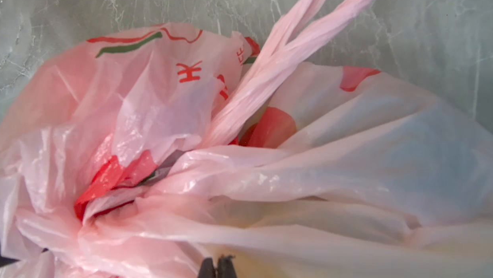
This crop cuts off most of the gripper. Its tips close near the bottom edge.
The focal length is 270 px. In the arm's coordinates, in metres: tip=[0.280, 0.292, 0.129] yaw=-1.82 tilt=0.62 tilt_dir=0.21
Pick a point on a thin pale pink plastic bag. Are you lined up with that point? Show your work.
Thin pale pink plastic bag: at (104, 154)
Going straight down, the gripper lands at: (260, 200)
Error right in the image ≈ -0.048 m
Error up in the image ≈ 0.037 m
Image right, in the arm's axes = (cos(yaw), sin(yaw)) = (cos(-1.82), sin(-1.82)) = (-0.247, -0.969)
Image up, in the arm's axes = (-sin(yaw), cos(yaw)) = (0.969, -0.247)
Move = error right × image right + error up × image up = -0.048 × (-0.247, -0.969) + 0.037 × (0.969, -0.247) = (0.048, 0.037) m
New position = tip + move = (0.280, 0.292) + (0.048, 0.037) = (0.328, 0.329) m
Length of the move = √(0.048² + 0.037²) = 0.061 m
Lined up (within 0.02 m)? 0.061 ≥ 0.02, so no
